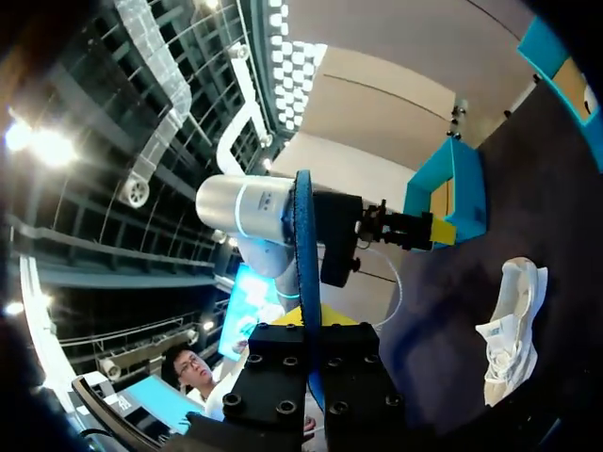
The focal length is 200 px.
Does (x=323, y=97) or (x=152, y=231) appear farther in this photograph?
(x=152, y=231)

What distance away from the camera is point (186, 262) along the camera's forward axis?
21.357ft

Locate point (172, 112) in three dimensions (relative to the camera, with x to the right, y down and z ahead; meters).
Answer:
(-3.308, -2.783, 3.108)

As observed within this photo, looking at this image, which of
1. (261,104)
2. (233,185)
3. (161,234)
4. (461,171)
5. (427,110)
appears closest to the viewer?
(233,185)

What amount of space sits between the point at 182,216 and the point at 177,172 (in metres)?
1.66

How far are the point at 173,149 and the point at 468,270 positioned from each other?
21.046 feet

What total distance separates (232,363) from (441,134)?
3659 millimetres

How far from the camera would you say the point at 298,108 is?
5.71m

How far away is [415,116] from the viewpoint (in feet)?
6.01

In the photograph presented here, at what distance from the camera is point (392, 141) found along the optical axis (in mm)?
2027

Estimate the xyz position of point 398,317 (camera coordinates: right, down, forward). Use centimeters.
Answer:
(37.0, 38.2, 76.8)

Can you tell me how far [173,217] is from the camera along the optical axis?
18.170 feet

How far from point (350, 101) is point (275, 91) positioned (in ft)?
16.22

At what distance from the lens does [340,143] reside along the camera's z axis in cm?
215.7

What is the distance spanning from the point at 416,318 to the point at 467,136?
6.980 feet

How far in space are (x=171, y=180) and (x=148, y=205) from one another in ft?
3.57

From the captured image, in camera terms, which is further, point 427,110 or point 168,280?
point 168,280

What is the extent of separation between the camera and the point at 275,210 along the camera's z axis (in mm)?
240

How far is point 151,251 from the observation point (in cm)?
489.5

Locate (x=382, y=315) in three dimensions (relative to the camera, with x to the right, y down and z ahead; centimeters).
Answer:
(73.8, 92.4, 195.4)

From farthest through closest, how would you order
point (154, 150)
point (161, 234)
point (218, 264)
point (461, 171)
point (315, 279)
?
point (218, 264)
point (161, 234)
point (154, 150)
point (461, 171)
point (315, 279)

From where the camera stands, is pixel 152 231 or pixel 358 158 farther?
pixel 152 231

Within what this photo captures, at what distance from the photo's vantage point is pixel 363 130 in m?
2.03
